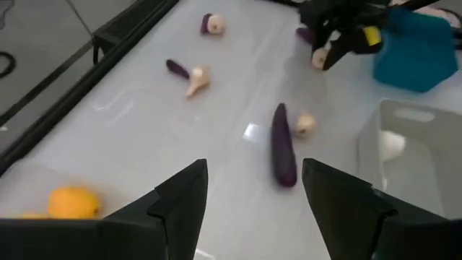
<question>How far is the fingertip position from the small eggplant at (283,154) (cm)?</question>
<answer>25.2</answer>
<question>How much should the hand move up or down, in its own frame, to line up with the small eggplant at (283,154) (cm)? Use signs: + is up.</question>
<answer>-9.6</answer>
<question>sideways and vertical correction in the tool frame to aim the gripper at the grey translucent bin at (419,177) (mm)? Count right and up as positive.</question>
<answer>[+294, -143]</answer>
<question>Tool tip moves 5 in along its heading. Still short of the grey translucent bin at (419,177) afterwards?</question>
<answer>Yes</answer>
